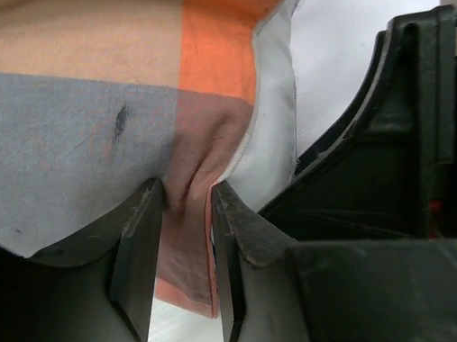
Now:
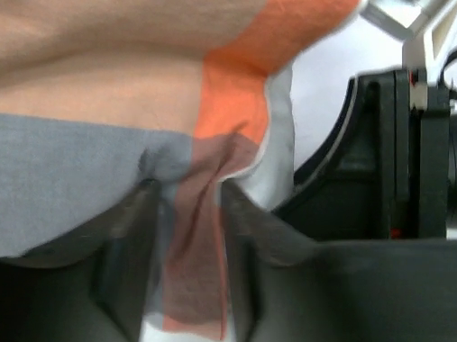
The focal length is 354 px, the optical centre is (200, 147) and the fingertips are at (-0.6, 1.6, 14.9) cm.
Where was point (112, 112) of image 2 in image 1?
[81, 64]
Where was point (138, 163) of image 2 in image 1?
[115, 121]
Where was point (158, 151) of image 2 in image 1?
[137, 108]
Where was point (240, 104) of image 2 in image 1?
[227, 54]
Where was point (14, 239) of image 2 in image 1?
out of view
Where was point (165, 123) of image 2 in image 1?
[141, 76]
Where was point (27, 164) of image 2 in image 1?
out of view
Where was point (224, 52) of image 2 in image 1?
out of view
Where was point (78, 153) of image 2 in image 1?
[47, 111]
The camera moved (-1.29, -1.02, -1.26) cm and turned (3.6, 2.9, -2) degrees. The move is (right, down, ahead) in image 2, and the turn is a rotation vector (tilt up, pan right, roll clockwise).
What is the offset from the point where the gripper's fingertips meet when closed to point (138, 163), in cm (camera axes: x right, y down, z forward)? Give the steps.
Same point in image 1: (115, 121)
Lens distortion: small
Corrected for the turn = (115, 121) rotated by (-3.6, -2.9, 2) degrees = (97, 140)
Disparity in x = 97 - 138 = -41 px
Pixels from centre = 97 - 200 = -103 px
Depth = (focal length × move right - pixels from centre × move ahead) / disparity = (354 × (-1.29) - (-103) × (-1.26)) / (-41) = (-456.66 - 129.78) / (-41) = -586.44 / (-41) = 14.3 cm
Right of the camera = (x - centre x) × depth / focal length = (138 - 200) × 14.3 / 354 = -2.5 cm
Down from the camera = (y - centre y) × depth / focal length = (163 - 147) × 14.3 / 354 = 0.6 cm
Offset = (right, down, depth) - fingertips = (-2.5, 0.6, 14.3) - (-0.6, 1.6, 14.9) = (-1.9, -1.0, -0.6) cm
Between the fingers? maybe
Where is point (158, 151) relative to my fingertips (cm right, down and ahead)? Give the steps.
Same point in image 1: (137, 108)
Lens distortion: small
Corrected for the turn = (137, 108) rotated by (-3.6, -2.9, 2) degrees = (120, 128)
Disparity in x = 120 - 158 = -38 px
Pixels from centre = 120 - 200 = -80 px
Depth = (focal length × move right - pixels from centre × move ahead) / disparity = (354 × (-1.29) - (-80) × (-1.26)) / (-38) = (-456.66 - 100.8) / (-38) = -557.46 / (-38) = 14.7 cm
Right of the camera = (x - centre x) × depth / focal length = (158 - 200) × 14.7 / 354 = -1.7 cm
Down from the camera = (y - centre y) × depth / focal length = (151 - 147) × 14.7 / 354 = 0.2 cm
Offset = (right, down, depth) - fingertips = (-1.7, 0.2, 14.7) - (-0.6, 1.6, 14.9) = (-1.1, -1.4, -0.2) cm
Between the fingers? maybe
